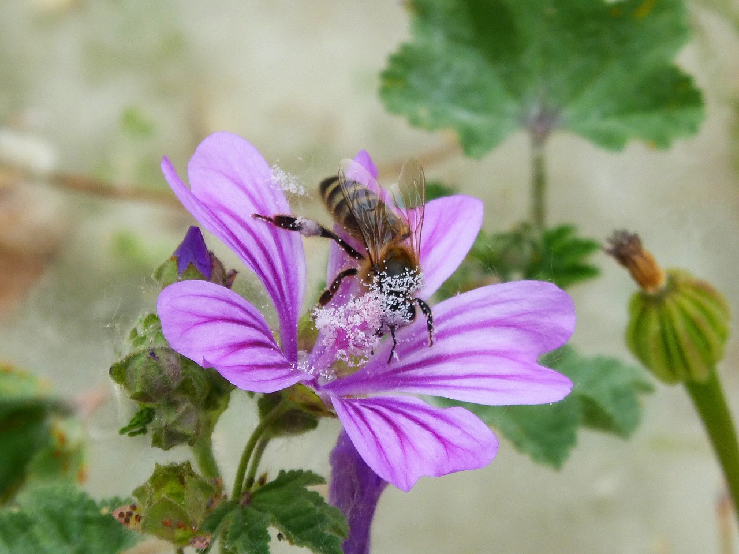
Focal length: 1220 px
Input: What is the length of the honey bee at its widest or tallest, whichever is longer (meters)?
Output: 0.014 m.
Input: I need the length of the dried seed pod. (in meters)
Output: 0.014 m.
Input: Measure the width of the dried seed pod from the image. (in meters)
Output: 0.009 m.
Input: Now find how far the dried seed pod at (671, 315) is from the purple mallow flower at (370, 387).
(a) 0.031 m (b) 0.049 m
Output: (a) 0.031 m
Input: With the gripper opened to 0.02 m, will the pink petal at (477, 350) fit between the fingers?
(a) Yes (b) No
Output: (a) Yes
